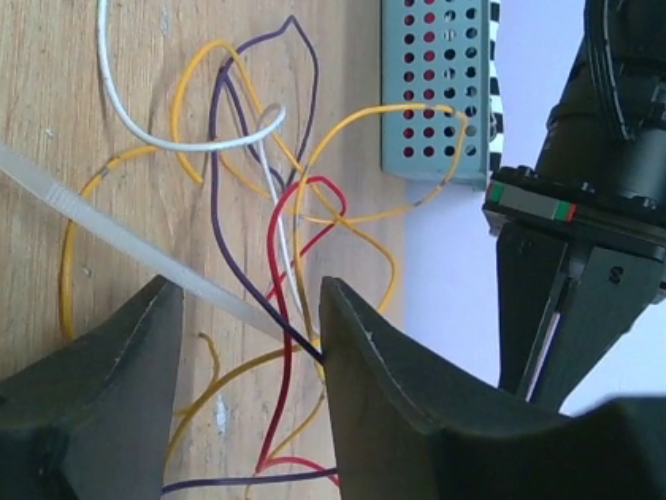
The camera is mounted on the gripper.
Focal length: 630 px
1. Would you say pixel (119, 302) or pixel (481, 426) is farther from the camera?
pixel (119, 302)
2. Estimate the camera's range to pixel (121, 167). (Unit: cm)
14.9
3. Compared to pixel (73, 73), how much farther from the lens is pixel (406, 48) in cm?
36.4
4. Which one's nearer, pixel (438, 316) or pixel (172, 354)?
pixel (172, 354)
